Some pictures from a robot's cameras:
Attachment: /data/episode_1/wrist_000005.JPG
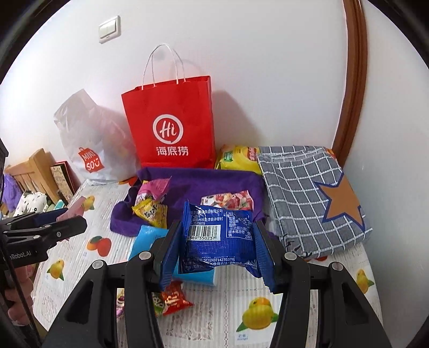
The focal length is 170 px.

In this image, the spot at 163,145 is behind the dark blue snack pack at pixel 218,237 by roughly 32.5 cm.
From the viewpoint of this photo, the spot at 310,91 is 40.8 cm away.
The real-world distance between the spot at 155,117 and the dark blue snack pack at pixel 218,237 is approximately 36.8 cm.
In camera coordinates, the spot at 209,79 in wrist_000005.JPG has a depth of 33.4 cm.
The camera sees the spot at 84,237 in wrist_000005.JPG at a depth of 31.6 cm.
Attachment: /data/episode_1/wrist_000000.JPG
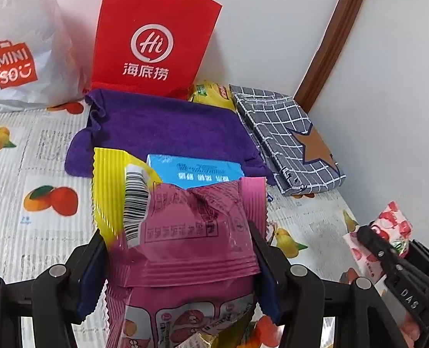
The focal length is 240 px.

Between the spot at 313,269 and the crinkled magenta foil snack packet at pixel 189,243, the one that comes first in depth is the crinkled magenta foil snack packet at pixel 189,243.
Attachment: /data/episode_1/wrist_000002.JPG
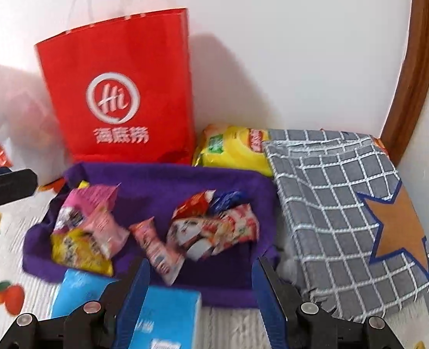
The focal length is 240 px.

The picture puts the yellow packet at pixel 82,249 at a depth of 24.9 cm.
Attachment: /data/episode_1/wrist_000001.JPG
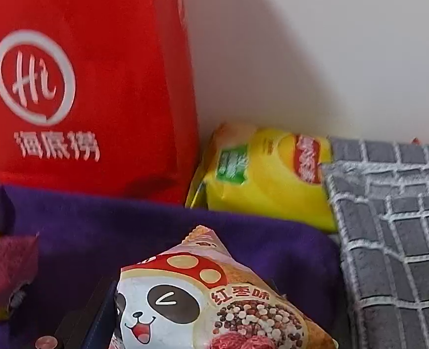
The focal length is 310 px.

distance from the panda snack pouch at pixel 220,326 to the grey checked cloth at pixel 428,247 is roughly 24.7 cm
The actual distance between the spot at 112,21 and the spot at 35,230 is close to 22.2 cm.
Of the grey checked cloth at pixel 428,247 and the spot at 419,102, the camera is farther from the spot at 419,102.
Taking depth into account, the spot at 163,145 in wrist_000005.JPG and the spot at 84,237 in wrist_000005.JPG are 34.1 cm apart.
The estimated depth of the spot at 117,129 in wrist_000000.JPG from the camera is 41.8 cm.
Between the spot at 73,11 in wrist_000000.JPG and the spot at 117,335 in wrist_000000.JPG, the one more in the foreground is the spot at 117,335 in wrist_000000.JPG.
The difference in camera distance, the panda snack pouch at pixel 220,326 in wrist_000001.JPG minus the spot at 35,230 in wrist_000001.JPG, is -20.2 cm.
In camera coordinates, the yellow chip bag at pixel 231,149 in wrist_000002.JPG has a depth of 40.7 cm.
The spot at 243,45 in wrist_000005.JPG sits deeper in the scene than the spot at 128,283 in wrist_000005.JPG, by 28.6 cm.
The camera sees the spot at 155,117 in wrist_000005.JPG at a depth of 36.9 cm.
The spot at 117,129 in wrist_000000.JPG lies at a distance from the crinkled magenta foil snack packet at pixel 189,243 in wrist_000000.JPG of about 39.4 cm.
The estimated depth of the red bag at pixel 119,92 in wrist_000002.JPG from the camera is 31.0 cm.
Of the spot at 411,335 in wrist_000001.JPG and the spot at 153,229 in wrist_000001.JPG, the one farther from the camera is the spot at 153,229 in wrist_000001.JPG.
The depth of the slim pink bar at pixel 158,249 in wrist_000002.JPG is 26.8 cm.
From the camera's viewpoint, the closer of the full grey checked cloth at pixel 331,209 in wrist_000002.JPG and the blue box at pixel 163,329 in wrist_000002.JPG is the blue box.
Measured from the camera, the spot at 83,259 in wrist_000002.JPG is 24.5 cm away.
